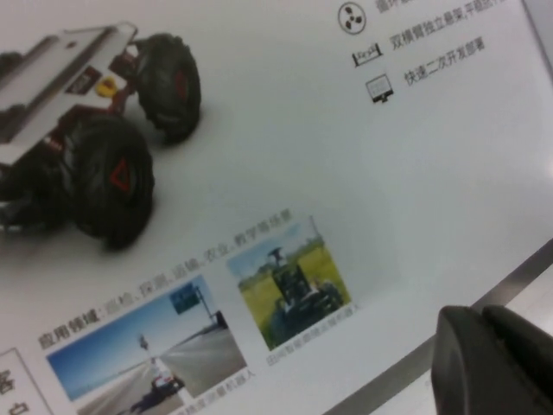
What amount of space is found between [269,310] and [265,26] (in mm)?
79

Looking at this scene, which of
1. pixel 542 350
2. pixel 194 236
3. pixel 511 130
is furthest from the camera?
pixel 511 130

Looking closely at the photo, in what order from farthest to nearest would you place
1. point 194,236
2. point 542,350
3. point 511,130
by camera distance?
point 511,130 > point 194,236 > point 542,350

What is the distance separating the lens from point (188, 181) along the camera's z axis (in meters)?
0.133

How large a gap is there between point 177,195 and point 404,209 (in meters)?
0.071

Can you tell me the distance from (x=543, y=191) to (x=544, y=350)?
113 mm

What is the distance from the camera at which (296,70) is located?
0.150m

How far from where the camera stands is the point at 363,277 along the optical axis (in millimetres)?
151

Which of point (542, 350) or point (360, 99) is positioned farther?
point (360, 99)

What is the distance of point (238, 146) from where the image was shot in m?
0.140

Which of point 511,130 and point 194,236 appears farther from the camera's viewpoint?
point 511,130

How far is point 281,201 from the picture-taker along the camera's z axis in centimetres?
14.3

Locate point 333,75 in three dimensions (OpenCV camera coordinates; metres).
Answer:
(0.018, -0.041, 0.155)

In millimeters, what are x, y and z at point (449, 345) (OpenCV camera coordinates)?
(34, 25, 102)

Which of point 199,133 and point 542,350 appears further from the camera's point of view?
point 199,133

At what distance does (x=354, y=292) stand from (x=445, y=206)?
4.4 centimetres

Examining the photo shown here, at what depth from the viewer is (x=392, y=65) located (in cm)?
16.5

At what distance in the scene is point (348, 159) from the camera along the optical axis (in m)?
0.154

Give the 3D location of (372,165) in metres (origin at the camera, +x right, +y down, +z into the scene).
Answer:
(0.030, -0.015, 0.157)

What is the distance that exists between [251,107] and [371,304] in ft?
0.215

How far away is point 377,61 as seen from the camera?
162 millimetres

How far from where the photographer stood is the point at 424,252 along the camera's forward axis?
0.530 ft

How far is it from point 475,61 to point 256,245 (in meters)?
0.104
